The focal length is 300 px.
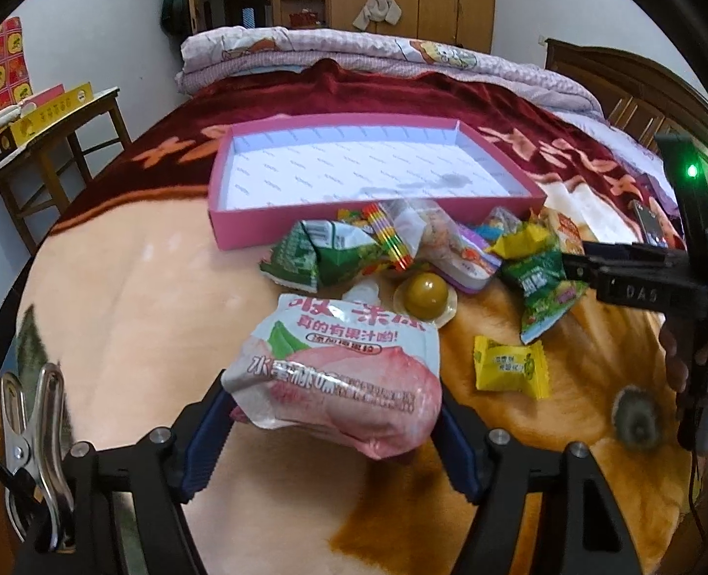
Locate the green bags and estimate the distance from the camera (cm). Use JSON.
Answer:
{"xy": [325, 261], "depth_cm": 15.0}

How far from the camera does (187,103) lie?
574mm

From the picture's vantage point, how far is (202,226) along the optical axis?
0.209 metres

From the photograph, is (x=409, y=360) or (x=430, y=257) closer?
(x=409, y=360)

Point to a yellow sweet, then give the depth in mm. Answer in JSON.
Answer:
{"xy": [511, 366], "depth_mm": 132}

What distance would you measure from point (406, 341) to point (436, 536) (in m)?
0.090

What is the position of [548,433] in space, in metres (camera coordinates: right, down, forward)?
(0.108, 0.077, 0.124)

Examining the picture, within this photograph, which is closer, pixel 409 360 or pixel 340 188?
pixel 409 360

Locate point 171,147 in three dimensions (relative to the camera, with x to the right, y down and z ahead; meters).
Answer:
(-0.242, -0.194, 0.321)

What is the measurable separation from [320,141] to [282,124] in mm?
47

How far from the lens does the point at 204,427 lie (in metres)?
0.073

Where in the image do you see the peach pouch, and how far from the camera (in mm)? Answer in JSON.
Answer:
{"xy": [340, 379], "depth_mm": 86}

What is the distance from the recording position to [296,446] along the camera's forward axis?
0.117m

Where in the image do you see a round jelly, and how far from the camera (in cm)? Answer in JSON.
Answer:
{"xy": [426, 295], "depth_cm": 16.1}

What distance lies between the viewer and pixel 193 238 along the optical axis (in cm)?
19.9

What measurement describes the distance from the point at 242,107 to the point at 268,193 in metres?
0.365

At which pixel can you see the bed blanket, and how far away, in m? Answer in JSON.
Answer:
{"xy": [134, 305], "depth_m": 0.158}

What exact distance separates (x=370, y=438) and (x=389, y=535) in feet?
0.200

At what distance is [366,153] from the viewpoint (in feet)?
0.962

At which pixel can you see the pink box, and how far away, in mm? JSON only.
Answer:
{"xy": [369, 178], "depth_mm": 258}

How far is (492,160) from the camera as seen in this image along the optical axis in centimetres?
28.9

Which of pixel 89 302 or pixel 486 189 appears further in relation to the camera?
pixel 486 189

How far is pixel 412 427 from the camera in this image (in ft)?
0.256
